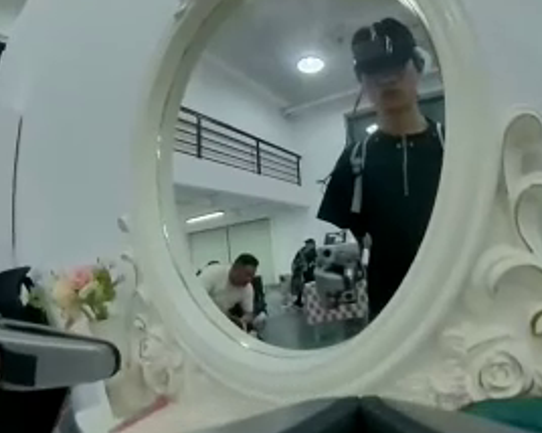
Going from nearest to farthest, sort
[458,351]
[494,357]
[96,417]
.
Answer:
[494,357] → [458,351] → [96,417]

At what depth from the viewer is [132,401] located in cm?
44.6

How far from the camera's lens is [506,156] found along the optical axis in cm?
20.6

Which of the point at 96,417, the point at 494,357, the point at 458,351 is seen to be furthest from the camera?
the point at 96,417

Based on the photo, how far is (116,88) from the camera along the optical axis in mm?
608

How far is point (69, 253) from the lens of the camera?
68.9 centimetres

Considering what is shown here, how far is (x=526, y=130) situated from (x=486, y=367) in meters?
0.209

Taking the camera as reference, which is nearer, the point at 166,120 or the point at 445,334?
the point at 445,334

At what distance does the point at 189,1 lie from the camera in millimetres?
484

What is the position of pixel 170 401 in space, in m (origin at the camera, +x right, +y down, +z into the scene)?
(-0.182, 0.303, 0.473)

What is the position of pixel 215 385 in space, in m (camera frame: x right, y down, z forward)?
(-0.090, 0.239, 0.413)

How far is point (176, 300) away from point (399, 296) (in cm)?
33.1

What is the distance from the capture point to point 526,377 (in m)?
0.172

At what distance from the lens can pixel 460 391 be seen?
0.218m

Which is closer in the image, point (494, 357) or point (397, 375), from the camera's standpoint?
point (494, 357)

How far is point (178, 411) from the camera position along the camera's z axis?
0.445 m

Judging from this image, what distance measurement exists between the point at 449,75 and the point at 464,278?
191mm

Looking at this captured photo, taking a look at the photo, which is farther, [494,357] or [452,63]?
[452,63]

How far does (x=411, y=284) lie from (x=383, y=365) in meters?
0.086

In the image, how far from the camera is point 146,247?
501 mm

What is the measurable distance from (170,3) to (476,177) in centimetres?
61.0

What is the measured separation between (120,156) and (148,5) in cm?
32.6

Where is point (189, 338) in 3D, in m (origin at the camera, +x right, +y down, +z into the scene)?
(-0.122, 0.170, 0.424)
